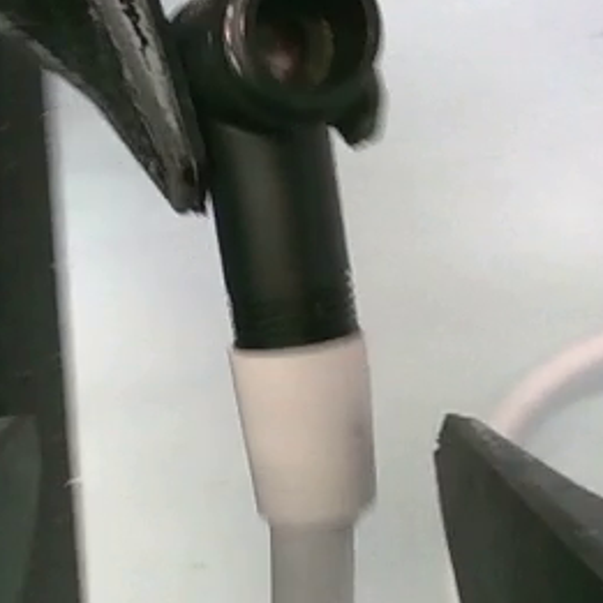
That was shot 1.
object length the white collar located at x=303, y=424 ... 2.9 cm
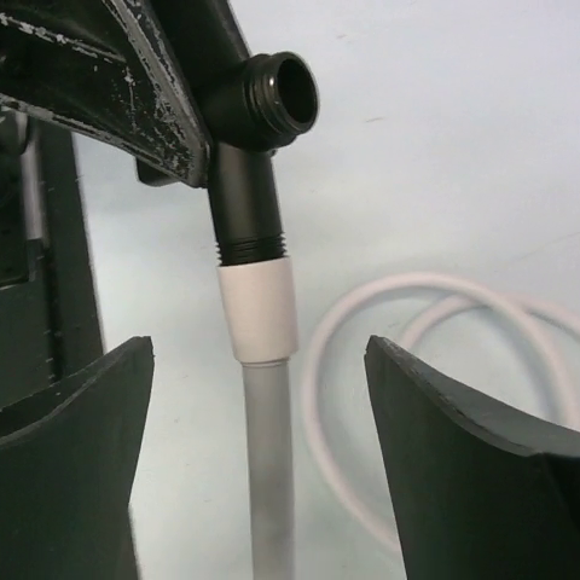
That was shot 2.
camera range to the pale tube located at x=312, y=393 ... 36.6 cm
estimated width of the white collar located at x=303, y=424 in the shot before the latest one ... 2.0 cm
